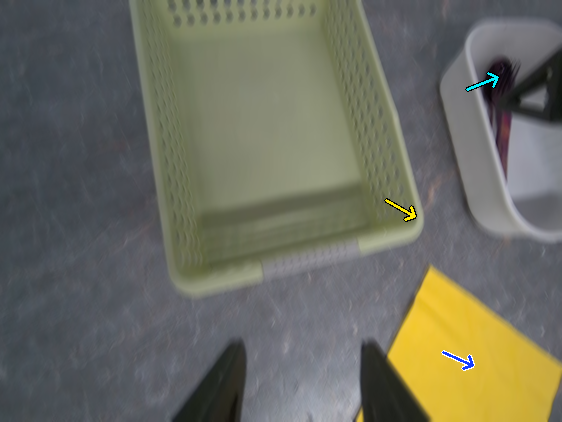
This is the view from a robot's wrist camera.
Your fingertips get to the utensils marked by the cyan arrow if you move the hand 10.7 in to the right, 3.6 in up and 12.5 in forward.
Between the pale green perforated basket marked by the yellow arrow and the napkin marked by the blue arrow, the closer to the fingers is the pale green perforated basket.
